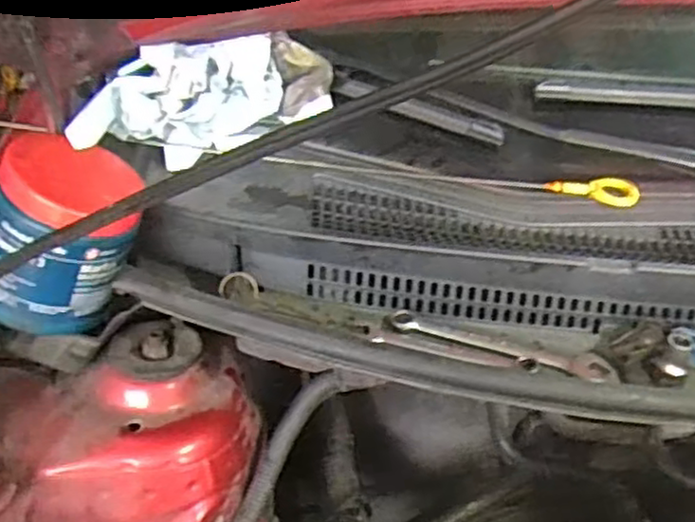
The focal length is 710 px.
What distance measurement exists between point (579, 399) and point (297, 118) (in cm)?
31.8

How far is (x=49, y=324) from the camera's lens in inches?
18.50

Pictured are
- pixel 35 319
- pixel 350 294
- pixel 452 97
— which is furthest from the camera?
pixel 452 97

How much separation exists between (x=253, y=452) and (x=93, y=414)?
0.413 feet

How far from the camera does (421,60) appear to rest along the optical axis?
601 mm

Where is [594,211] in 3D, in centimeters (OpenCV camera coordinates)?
(19.4, -3.9, 55.5)

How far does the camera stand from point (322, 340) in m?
0.460

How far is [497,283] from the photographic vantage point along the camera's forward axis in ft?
1.665

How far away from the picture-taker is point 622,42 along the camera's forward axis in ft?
2.342

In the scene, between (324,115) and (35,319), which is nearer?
(35,319)

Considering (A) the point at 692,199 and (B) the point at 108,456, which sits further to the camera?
(A) the point at 692,199

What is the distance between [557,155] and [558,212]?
0.172ft

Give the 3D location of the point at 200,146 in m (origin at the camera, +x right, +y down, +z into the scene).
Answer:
(-0.120, -0.093, 0.575)

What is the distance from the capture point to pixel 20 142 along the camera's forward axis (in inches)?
17.74

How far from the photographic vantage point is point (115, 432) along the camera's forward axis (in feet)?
1.666

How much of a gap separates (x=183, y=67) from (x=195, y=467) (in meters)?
0.295

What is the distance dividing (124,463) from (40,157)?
0.706ft

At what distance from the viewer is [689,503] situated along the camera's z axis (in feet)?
1.980

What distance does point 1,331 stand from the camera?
47.9cm

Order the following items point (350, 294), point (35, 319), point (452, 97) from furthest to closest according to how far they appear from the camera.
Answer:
point (452, 97) > point (350, 294) > point (35, 319)

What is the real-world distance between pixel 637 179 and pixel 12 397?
1.656ft

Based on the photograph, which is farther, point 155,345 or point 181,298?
point 155,345

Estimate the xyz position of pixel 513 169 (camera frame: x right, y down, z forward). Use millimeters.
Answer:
(134, -74, 573)
